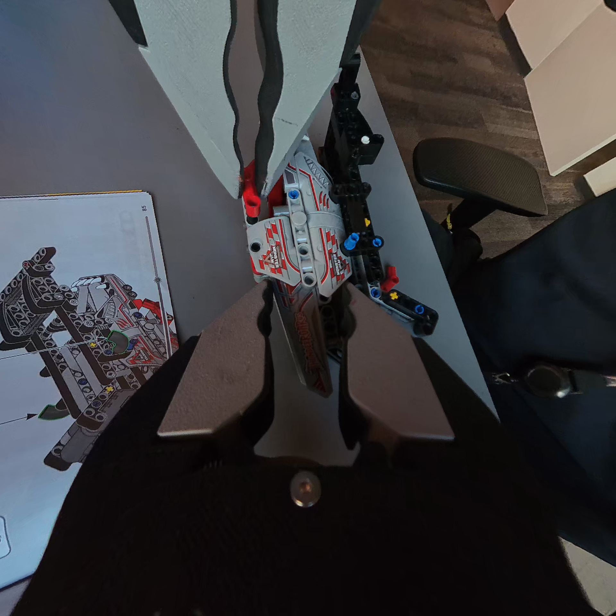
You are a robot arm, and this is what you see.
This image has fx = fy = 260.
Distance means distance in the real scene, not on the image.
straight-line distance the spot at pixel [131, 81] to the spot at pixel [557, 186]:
2.512 metres
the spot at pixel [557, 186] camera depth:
1.771 metres
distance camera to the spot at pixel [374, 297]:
0.144 metres
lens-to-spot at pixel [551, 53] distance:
1.829 metres
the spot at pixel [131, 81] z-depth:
0.194 metres
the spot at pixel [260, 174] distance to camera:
0.120 metres
